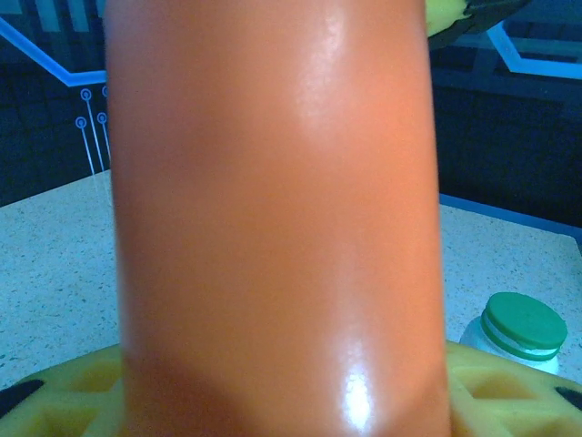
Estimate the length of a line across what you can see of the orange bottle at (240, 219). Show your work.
Physical size ~ 4.7 cm
Opposite edges: (117, 226), (437, 210)
Apparent size = sqrt((437 - 117)**2 + (226 - 210)**2) = 320 px
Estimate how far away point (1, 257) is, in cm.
38.1
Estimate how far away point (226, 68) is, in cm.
4.1
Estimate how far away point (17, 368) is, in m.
0.267
